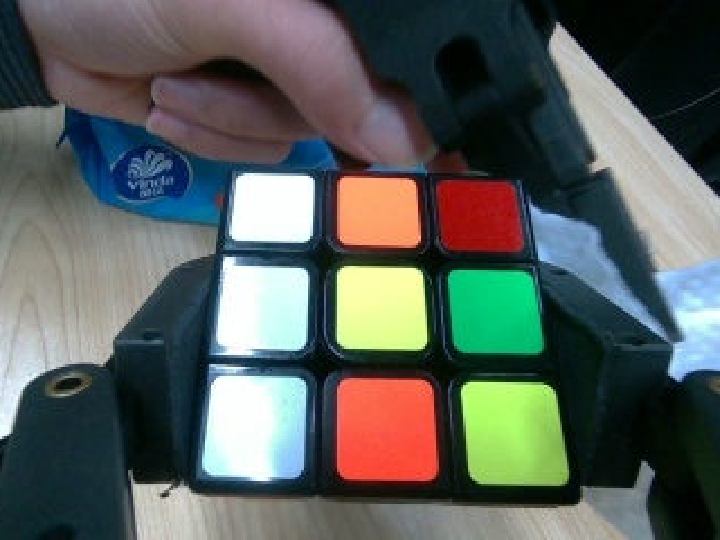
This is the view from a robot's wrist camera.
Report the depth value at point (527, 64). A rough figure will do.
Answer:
Close to 9 centimeters.
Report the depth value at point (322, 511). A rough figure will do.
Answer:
Close to 18 centimeters.
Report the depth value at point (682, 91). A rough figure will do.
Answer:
Close to 125 centimeters.
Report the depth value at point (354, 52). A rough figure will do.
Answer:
Close to 10 centimeters.
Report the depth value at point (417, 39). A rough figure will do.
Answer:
Close to 9 centimeters.
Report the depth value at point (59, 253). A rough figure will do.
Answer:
Close to 20 centimeters.
